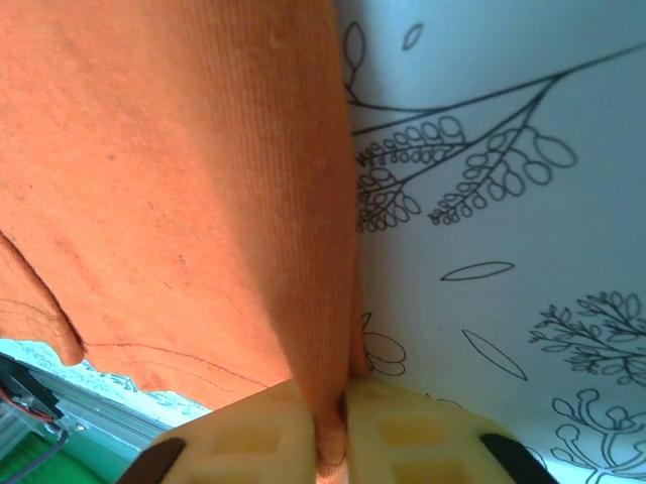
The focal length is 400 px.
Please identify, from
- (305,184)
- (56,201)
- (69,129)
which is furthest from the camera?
(56,201)

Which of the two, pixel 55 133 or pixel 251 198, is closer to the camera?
pixel 251 198

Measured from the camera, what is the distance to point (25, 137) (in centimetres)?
8.5

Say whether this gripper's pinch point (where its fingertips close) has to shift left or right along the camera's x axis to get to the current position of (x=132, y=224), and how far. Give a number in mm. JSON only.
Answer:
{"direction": "left", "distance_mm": 45}

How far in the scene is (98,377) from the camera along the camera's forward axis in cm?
20.8

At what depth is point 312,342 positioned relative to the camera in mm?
68

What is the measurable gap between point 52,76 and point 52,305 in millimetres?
106

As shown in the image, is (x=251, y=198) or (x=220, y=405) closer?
(x=251, y=198)

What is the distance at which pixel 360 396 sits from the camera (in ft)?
0.252

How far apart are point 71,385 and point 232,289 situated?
0.821ft

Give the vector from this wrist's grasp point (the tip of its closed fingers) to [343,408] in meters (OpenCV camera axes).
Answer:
(0.002, -0.002, -0.015)

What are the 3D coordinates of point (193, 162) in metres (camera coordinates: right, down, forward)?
(-0.022, -0.013, 0.066)

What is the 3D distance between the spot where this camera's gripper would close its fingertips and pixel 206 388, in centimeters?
5.7

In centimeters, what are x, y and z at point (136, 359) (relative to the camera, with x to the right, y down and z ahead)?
(-6.9, 4.3, 14.2)

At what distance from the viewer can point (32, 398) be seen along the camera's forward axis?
342 millimetres

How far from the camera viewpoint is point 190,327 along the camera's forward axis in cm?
10.6

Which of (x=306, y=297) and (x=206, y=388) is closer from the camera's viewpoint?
(x=306, y=297)

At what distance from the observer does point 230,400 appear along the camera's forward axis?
0.126 meters

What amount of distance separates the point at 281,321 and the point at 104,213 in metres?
0.053

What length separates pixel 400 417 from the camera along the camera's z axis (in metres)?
0.071

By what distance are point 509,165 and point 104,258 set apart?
4.01 inches

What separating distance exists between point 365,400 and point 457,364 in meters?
0.019

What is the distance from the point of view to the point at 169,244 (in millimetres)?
86

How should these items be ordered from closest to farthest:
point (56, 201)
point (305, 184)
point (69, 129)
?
point (305, 184) → point (69, 129) → point (56, 201)

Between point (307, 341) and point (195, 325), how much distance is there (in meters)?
0.048

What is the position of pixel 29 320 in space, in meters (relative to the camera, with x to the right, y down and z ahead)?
(-0.128, 0.034, 0.168)

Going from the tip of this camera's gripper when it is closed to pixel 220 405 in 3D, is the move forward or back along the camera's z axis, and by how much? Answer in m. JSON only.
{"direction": "forward", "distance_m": 0.042}
